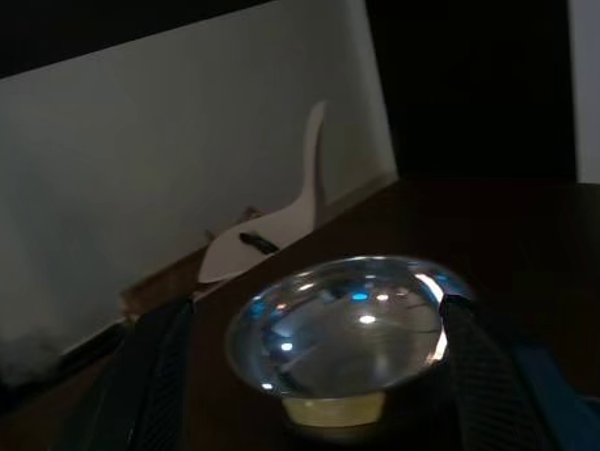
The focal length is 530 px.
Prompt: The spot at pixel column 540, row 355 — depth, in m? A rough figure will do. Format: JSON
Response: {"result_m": 0.08}

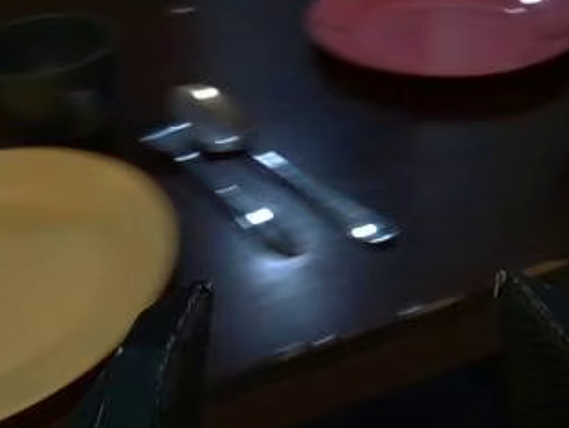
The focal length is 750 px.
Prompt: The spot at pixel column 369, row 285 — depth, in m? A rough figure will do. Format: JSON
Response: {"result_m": 0.35}

